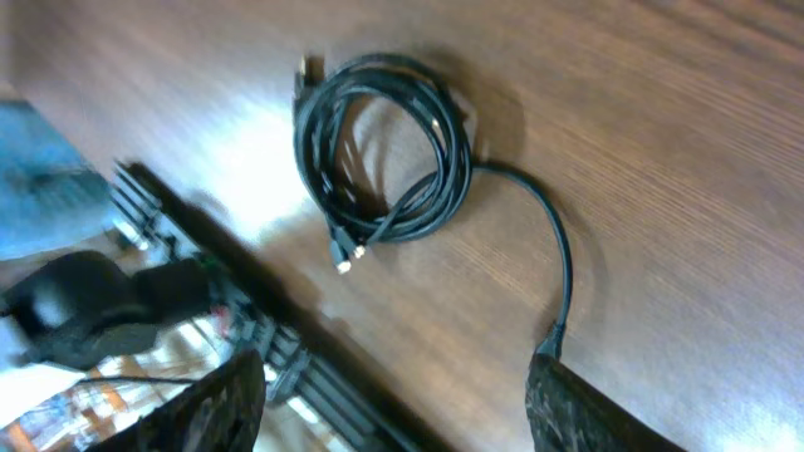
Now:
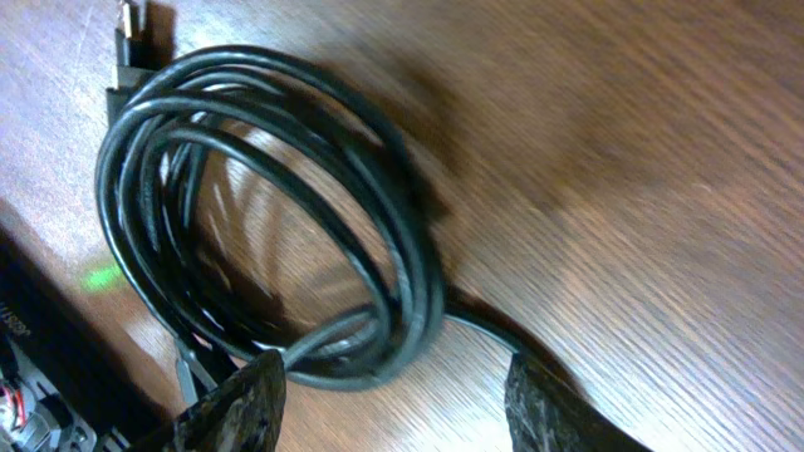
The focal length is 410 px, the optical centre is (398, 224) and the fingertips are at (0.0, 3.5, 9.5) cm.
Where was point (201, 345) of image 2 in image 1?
[345, 223]
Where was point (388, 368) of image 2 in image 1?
[446, 202]
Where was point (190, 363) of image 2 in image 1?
[339, 235]
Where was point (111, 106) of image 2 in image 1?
[294, 107]
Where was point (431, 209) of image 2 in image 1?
[460, 115]
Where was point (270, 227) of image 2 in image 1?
[378, 156]
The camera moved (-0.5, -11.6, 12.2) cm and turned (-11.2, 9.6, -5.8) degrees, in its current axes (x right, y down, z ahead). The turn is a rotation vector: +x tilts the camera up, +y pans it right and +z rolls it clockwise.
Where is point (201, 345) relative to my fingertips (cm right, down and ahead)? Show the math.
Match in image 1: (345, 223)
Lens distortion: small
Without the rotation = (345, 223) rotated by (11.2, -9.6, 5.8) degrees = (275, 131)
Shift in y = 131 - 345 = -214 px
Pixels from centre = 131 - 224 = -93 px
Depth = (focal length · move down - pixels from centre · move ahead) / shift = (410 · (-11.6) - (-93) · 12.2) / (-214) = (-4756 - (-1134.6)) / (-214) = -3621.4 / (-214) = 16.9 cm
Right of the camera = (x - centre x) · depth / focal length = (201 - 398) · 16.9 / 410 = -8.1 cm
Down from the camera = (y - centre y) · depth / focal length = (345 - 224) · 16.9 / 410 = 5.0 cm
Offset = (right, down, depth) - fingertips = (-8.1, 5.0, 16.9) - (0.0, 3.5, 9.5) = (-8.1, 1.5, 7.4) cm
Between the fingers? no
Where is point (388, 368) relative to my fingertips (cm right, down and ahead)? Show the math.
Match in image 1: (446, 202)
Lens distortion: small
Without the rotation = (446, 202) rotated by (11.2, -9.6, 5.8) degrees = (384, 122)
Shift in y = 122 - 368 = -246 px
Pixels from centre = 122 - 224 = -102 px
Depth = (focal length · move down - pixels from centre · move ahead) / shift = (410 · (-11.6) - (-102) · 12.2) / (-246) = (-4756 - (-1244.4)) / (-246) = -3511.6 / (-246) = 14.3 cm
Right of the camera = (x - centre x) · depth / focal length = (388 - 398) · 14.3 / 410 = -0.3 cm
Down from the camera = (y - centre y) · depth / focal length = (368 - 224) · 14.3 / 410 = 5.0 cm
Offset = (right, down, depth) - fingertips = (-0.3, 5.0, 14.3) - (0.0, 3.5, 9.5) = (-0.3, 1.5, 4.8) cm
Between the fingers? no
